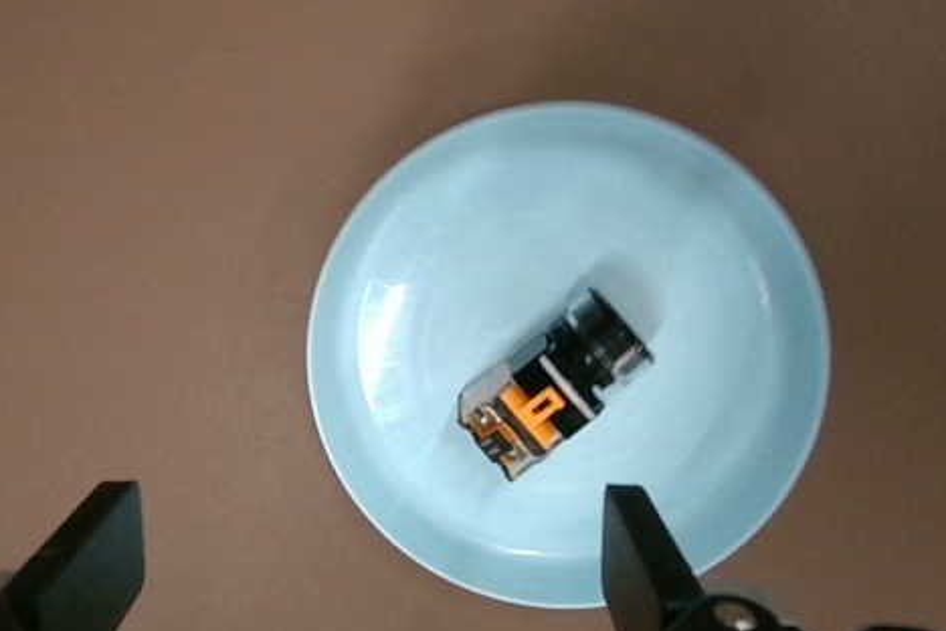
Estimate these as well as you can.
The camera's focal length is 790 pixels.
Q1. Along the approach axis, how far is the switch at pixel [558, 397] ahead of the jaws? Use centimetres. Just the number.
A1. 10.0

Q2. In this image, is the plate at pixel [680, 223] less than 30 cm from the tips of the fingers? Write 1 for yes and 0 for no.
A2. 1

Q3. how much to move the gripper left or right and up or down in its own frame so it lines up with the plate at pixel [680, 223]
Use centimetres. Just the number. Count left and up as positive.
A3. -10.3, 5.4

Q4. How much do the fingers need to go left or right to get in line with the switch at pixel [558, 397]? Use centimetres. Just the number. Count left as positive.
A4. -5.6

